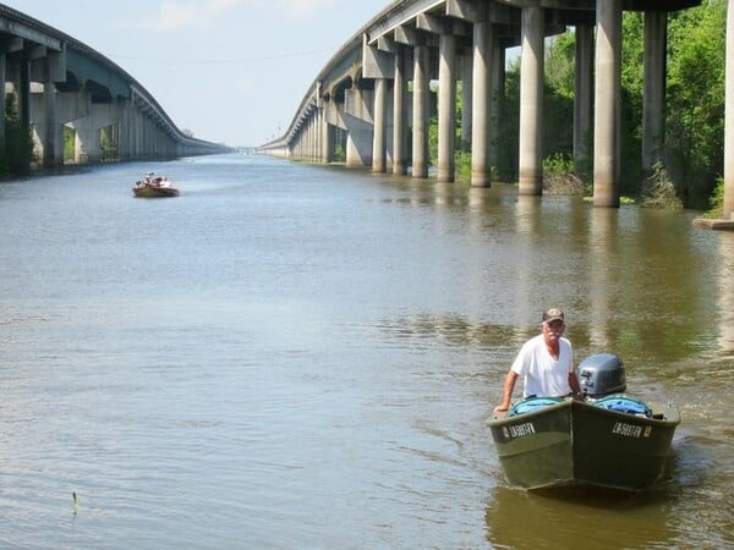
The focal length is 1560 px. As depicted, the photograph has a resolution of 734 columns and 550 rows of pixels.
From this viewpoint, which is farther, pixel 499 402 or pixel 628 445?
pixel 499 402

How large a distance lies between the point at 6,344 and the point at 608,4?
4251 centimetres

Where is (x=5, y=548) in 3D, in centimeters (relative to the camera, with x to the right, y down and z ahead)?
(-289, 218, 1245)

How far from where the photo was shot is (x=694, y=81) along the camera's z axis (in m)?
62.0

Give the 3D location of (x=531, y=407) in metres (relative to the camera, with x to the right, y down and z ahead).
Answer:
(1.50, 1.21, 14.25)

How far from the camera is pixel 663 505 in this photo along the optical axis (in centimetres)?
1403

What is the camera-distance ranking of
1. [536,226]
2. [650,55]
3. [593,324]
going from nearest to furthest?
[593,324], [536,226], [650,55]

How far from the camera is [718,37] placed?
70.5 metres

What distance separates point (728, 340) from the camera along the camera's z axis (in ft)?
78.5

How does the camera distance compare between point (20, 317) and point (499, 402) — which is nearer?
point (499, 402)

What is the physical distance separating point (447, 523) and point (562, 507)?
1.18 metres

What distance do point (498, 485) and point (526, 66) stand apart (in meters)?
57.6

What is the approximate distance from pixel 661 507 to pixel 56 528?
5.30 m

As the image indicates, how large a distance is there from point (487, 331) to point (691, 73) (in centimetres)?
3921

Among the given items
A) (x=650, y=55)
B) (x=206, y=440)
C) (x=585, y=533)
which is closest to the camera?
(x=585, y=533)

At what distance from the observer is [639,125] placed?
74.9 meters

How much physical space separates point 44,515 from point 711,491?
6.06 m

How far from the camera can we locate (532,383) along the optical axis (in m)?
14.8

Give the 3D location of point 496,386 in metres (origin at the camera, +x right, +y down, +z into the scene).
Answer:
(1.64, 1.42, 19.84)

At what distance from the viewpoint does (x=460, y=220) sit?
5322 cm

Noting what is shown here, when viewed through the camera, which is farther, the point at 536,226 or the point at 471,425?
the point at 536,226

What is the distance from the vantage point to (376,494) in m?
14.3

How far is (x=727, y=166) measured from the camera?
4544cm
